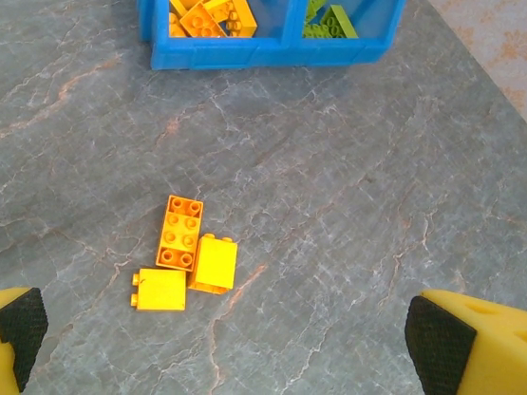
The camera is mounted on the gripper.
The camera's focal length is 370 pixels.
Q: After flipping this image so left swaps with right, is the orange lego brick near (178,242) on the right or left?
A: right
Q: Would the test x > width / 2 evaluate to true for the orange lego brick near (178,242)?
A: no
